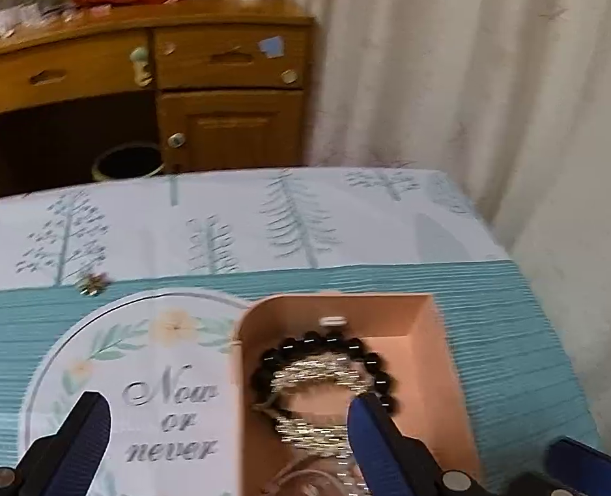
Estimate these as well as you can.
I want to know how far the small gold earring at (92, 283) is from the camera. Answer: around 27.6 cm
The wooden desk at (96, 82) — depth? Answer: around 75.0 cm
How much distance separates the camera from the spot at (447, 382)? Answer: around 22.3 cm
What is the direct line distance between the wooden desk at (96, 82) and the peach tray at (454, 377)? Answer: around 87.8 cm
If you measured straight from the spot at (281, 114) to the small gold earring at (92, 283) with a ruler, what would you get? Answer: around 74.4 cm
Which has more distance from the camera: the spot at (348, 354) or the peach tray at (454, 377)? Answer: the spot at (348, 354)
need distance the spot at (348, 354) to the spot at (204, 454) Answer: around 11.3 cm
